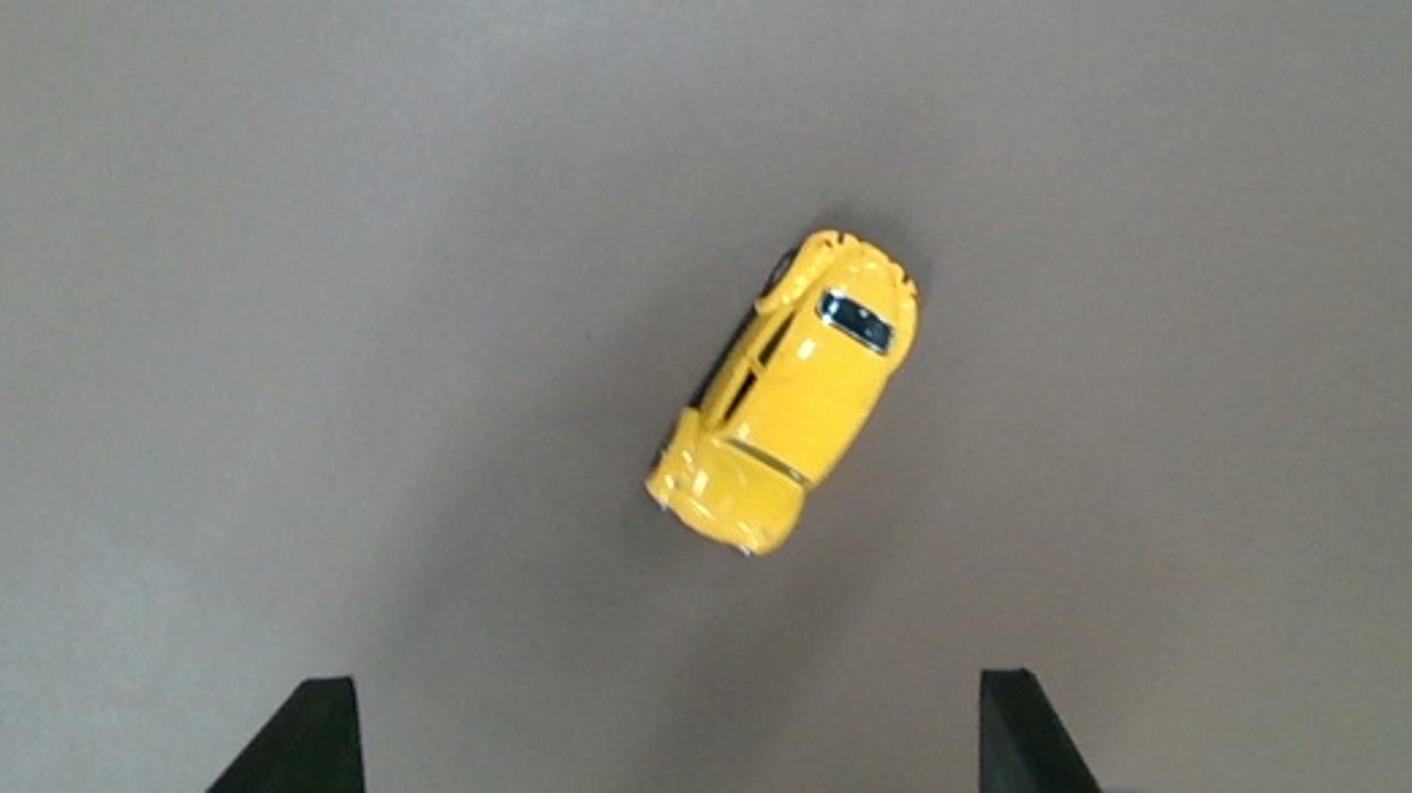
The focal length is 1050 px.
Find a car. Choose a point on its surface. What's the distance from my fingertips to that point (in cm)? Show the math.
Where the fingertips would meet: at (673, 685), depth ≈ 16.4 cm
Car: at (791, 395), depth ≈ 31.6 cm
Ahead = object depth - fingertip depth = 31.6 - 16.4 = 15.2 cm
Right of the fingertips ≈ 2.5 cm
Down from the fingertips ≈ -3.2 cm
Straight-line distance = √(ahead² + right² + down²) = √(15.2² + 2.5² + (-3.2)²) = 15.7 cm
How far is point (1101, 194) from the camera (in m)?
0.35
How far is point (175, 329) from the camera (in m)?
0.32
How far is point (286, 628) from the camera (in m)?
0.35
